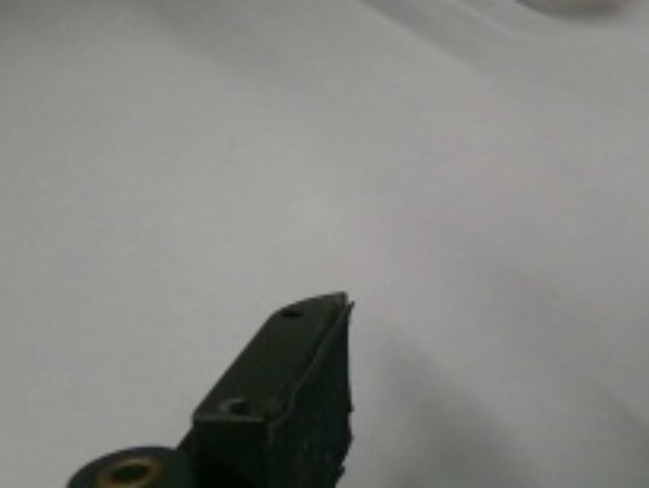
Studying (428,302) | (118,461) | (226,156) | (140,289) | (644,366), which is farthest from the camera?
(226,156)

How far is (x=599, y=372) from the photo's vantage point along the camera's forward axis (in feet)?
0.39

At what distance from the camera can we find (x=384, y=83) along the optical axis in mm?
185

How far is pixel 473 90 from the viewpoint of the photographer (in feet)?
0.58

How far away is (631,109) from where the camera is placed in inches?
6.33

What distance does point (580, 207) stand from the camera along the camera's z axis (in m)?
0.14

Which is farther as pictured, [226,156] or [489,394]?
[226,156]

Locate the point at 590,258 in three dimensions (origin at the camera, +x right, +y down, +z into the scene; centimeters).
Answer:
(5.5, 0.3, 13.6)

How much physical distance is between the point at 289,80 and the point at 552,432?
12.1 centimetres

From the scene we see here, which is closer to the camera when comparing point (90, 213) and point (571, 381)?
point (571, 381)

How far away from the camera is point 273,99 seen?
191 millimetres

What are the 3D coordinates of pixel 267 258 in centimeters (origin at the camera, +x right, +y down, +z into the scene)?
(-1.2, 0.3, 15.7)

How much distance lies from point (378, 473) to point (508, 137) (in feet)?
0.29

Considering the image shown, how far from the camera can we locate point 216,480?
2.76 inches

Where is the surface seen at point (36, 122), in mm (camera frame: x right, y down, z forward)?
(-75, -32, 206)

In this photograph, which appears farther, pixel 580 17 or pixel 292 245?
pixel 580 17

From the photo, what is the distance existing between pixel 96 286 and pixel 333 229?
0.174ft

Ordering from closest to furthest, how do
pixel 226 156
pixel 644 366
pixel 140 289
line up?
pixel 644 366 → pixel 140 289 → pixel 226 156

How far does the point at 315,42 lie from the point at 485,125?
6.1 centimetres

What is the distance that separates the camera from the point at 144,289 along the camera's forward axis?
0.522 ft

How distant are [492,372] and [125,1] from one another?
0.17m

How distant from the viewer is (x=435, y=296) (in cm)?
13.9
